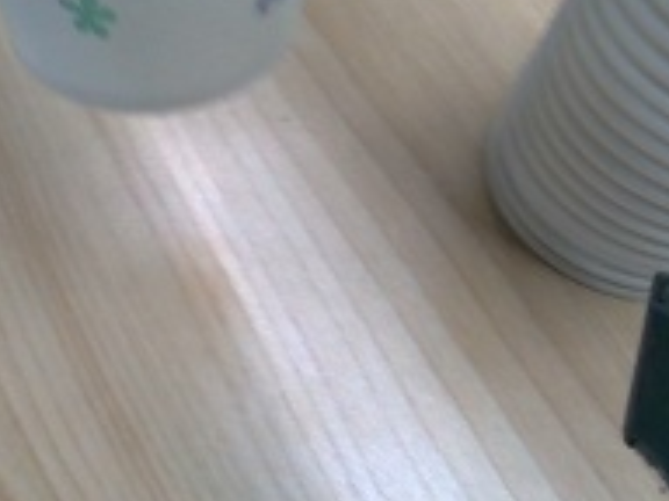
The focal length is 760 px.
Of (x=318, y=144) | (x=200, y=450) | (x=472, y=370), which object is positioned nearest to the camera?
(x=200, y=450)

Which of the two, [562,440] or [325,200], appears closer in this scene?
[562,440]

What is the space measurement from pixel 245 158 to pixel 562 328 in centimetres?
9.0

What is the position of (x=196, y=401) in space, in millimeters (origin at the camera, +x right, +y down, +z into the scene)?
(-32, 35, 170)

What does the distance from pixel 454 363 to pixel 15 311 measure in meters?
0.105

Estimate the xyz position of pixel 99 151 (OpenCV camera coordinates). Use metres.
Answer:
(-0.064, -0.027, 0.199)

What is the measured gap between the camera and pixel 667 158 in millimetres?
159

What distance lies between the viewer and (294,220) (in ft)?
0.648

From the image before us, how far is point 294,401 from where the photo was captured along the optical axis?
17.4cm

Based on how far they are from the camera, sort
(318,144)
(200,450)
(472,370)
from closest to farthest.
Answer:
(200,450) → (472,370) → (318,144)

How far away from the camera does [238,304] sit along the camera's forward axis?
0.601ft

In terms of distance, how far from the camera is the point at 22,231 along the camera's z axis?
0.602ft

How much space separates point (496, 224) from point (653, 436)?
11.6 centimetres

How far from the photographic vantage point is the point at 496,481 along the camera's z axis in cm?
17.3

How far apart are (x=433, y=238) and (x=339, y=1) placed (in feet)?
0.284

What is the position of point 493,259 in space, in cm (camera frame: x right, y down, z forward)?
(3.9, 0.2, 20.1)

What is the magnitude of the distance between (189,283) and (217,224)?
0.019 m

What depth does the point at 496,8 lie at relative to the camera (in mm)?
246

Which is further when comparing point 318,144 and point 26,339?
point 318,144

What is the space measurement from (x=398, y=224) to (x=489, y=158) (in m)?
0.032

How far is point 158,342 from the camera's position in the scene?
0.575 ft

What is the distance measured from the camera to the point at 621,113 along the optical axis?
16.1cm

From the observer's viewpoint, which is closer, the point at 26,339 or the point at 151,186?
the point at 26,339
